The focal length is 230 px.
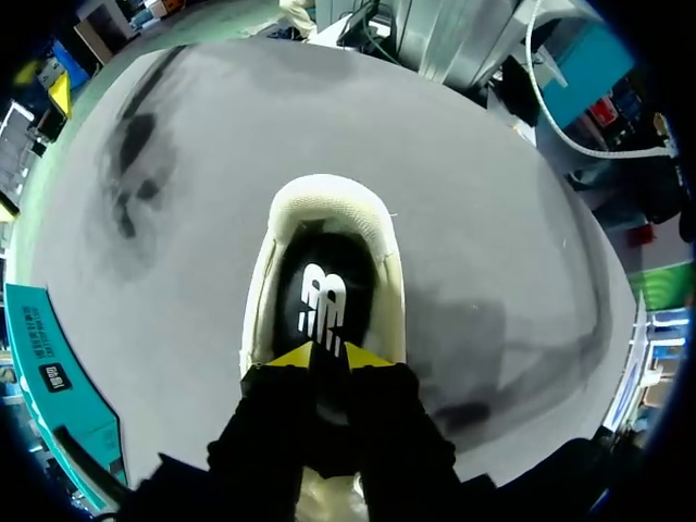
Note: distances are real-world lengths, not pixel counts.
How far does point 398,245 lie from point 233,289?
5.80 inches

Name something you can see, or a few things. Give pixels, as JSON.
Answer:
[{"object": "black insole", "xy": [324, 272]}, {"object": "shoe", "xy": [326, 196]}]

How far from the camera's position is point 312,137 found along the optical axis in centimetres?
20.4

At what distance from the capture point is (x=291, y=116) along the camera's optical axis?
20.7 centimetres

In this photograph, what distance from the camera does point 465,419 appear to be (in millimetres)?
171

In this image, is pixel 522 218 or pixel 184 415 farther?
pixel 522 218

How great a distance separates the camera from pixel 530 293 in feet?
0.626

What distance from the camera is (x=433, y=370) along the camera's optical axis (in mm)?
179

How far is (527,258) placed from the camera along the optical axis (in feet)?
0.642

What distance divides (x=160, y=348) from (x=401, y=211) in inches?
10.90

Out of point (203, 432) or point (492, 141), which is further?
point (492, 141)

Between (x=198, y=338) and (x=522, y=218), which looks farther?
(x=522, y=218)

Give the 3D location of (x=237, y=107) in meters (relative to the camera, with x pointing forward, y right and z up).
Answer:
(0.209, -0.122, 0.182)

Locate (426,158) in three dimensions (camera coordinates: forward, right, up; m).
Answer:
(0.205, 0.088, 0.103)

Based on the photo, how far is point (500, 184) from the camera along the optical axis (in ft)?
0.675

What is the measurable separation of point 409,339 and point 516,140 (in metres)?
0.301

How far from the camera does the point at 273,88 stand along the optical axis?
21.4 cm

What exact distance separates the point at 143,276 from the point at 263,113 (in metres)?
0.223
